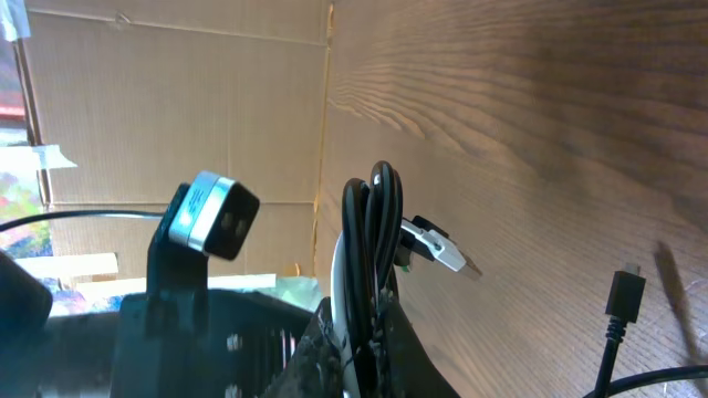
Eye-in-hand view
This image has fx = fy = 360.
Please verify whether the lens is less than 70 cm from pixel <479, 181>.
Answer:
Yep
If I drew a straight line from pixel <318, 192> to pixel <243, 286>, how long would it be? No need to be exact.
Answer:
32 cm
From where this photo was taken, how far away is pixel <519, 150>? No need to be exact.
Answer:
25 cm
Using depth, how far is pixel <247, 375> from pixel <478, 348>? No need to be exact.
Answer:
21 cm
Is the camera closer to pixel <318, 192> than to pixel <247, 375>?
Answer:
Nope
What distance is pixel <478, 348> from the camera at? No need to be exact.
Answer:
29 cm
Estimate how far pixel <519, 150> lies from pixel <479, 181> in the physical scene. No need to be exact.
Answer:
5 cm
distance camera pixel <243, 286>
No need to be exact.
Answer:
94 cm
